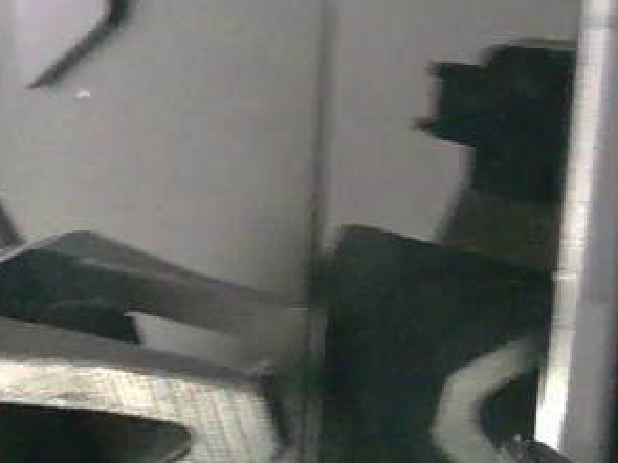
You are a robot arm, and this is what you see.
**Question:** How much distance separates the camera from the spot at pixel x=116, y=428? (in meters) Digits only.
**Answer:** 0.170

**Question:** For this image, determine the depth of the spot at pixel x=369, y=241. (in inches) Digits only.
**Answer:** 5.6

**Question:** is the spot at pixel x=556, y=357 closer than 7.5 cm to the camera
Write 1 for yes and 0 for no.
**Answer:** 0

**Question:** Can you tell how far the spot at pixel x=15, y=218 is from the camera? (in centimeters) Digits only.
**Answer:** 49.5

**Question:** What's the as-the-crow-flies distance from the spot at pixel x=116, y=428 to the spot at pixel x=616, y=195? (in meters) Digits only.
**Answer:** 0.113

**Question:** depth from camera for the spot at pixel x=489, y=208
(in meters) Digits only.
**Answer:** 0.114

